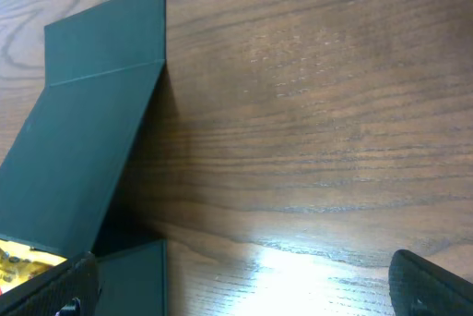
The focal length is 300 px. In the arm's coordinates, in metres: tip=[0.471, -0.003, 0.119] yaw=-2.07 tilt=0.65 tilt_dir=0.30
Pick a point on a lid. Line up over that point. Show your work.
Lid: pixel (46, 198)
Going straight down, the gripper lands at: (328, 216)
Offset right in the image ≈ -0.230 m
Offset up in the image ≈ 0.004 m
Image right, in the arm's axes = (cos(yaw), sin(yaw)) = (cos(-2.07), sin(-2.07)) = (-0.479, -0.878)
Image up, in the arm's axes = (-sin(yaw), cos(yaw)) = (0.878, -0.479)
Move = offset right × image right + offset up × image up = -0.230 × (-0.479, -0.878) + 0.004 × (0.878, -0.479) = (0.114, 0.200) m
Target = tip + move = (0.471, -0.003) + (0.114, 0.200) = (0.585, 0.197) m
Length of the move = √(0.114² + 0.200²) = 0.230 m
Lined up before the move (within 0.02 m)? 0.230 ≥ 0.02, so no
